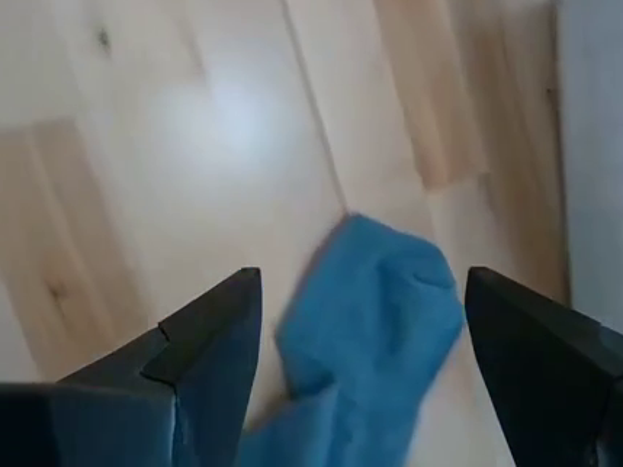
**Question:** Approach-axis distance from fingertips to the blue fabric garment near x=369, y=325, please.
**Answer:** 3.2 in.

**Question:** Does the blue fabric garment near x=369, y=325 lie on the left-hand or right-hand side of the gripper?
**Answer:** Right, no doubt.

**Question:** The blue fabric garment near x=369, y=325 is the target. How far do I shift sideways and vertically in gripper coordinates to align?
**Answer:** Move the gripper 0.5 in right and 2.6 in down.

